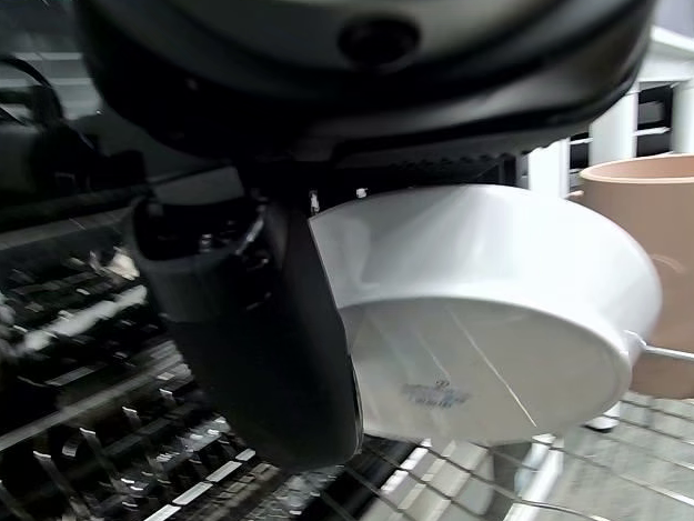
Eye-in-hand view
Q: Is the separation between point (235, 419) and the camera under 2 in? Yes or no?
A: no
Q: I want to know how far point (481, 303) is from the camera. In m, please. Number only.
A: 0.100
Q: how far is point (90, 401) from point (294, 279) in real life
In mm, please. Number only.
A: 189
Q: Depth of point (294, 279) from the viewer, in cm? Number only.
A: 6.7
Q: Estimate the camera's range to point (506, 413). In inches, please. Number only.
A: 5.5
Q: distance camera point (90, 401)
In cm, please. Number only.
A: 18.1
